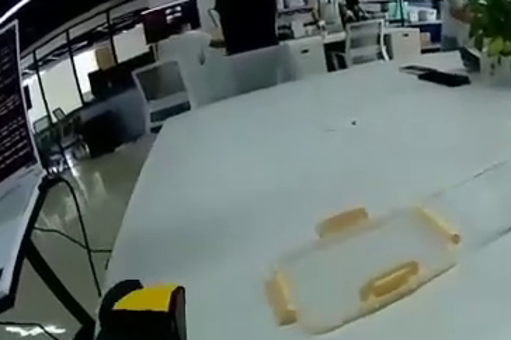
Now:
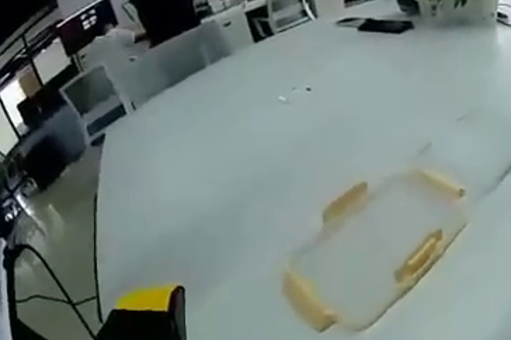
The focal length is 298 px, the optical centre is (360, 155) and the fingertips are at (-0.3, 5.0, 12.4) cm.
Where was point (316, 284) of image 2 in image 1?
[294, 285]
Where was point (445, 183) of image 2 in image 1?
[442, 226]
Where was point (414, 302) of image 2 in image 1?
[377, 322]
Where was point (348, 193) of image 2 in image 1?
[345, 214]
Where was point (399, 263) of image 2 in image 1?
[365, 282]
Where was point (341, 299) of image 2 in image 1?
[308, 303]
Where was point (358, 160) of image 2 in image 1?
[371, 191]
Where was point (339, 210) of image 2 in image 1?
[336, 228]
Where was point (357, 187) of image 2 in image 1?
[355, 211]
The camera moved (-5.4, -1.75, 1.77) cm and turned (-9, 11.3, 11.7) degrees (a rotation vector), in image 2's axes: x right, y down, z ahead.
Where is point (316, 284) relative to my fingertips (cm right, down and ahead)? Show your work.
Same point in image 1: (294, 285)
Lens distortion: large, but it mostly cancels out here
Corrected for the turn = (294, 285) rotated by (9, -11.3, -11.7) degrees = (259, 254)
Parallax in x = 259 - 316 = -57 px
Pixels from centre = 259 - 360 = -101 px
Depth = (focal length * move right - pixels from centre * move ahead) / parallax = (298 * (-5.4) - (-101) * 1.77) / (-57) = (-1609.2 - (-178.77)) / (-57) = -1430.43 / (-57) = 25.1 cm
Right of the camera ~ -4.0 cm
Down from the camera ~ 11.8 cm
Offset = (right, down, depth) - fingertips = (-4.0, 11.8, 25.1) - (-0.3, 5.0, 12.4) = (-3.7, 6.8, 12.7) cm
Would the fingertips close on that exact spot? no
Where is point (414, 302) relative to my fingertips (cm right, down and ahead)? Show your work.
Same point in image 1: (377, 322)
Lens distortion: large, but it mostly cancels out here
Corrected for the turn = (377, 322) rotated by (9, -11.3, -11.7) degrees = (346, 264)
Parallax in x = 346 - 414 = -68 px
Pixels from centre = 346 - 360 = -14 px
Depth = (focal length * move right - pixels from centre * move ahead) / parallax = (298 * (-5.4) - (-14) * 1.77) / (-68) = (-1609.2 - (-24.78)) / (-68) = -1584.42 / (-68) = 23.3 cm
Right of the camera ~ 4.7 cm
Down from the camera ~ 12.8 cm
Offset = (right, down, depth) - fingertips = (4.7, 12.8, 23.3) - (-0.3, 5.0, 12.4) = (5.0, 7.8, 10.9) cm
Would the fingertips close on that exact spot? no
